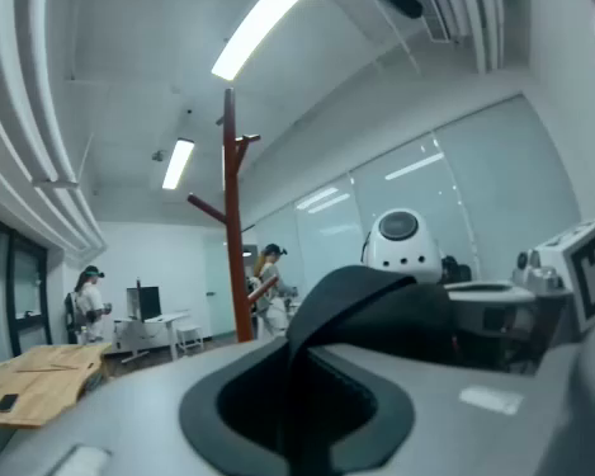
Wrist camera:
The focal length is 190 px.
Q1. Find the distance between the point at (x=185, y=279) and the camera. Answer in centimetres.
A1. 370.2

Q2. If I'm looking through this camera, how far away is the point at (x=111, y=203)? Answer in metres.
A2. 2.971

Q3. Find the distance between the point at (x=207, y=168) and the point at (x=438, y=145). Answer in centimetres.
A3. 388.1

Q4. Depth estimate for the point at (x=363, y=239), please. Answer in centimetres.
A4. 243.7

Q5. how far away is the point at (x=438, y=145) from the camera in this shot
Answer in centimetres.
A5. 179.3

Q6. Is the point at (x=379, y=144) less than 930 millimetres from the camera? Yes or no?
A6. no

